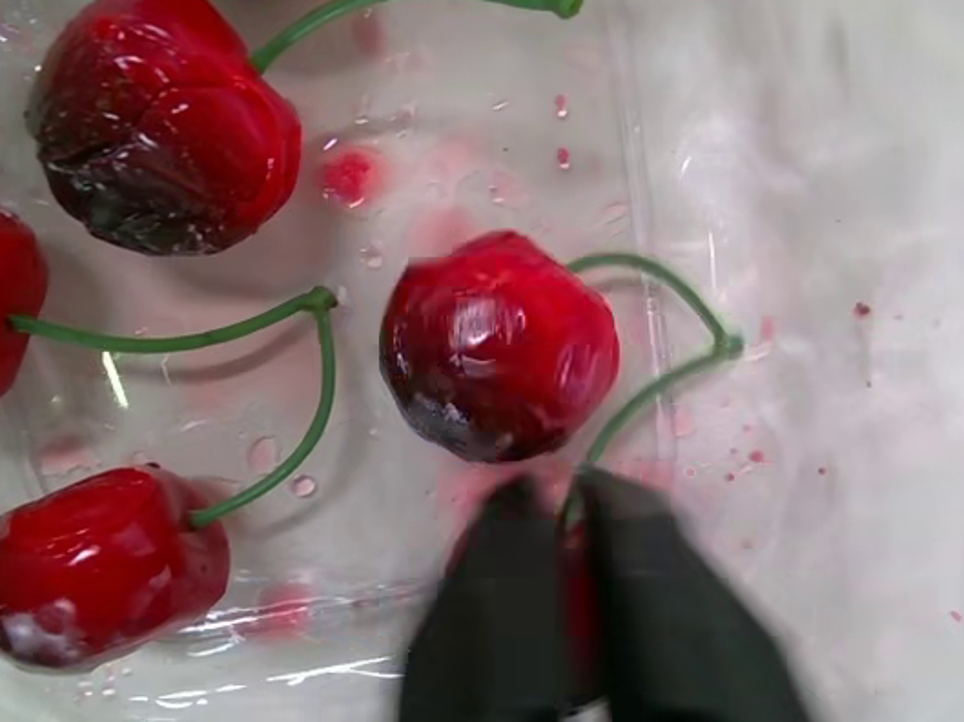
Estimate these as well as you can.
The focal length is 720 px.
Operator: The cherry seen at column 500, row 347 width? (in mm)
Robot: Roughly 30mm.
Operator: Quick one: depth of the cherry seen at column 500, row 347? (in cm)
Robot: Its depth is about 8.7cm.
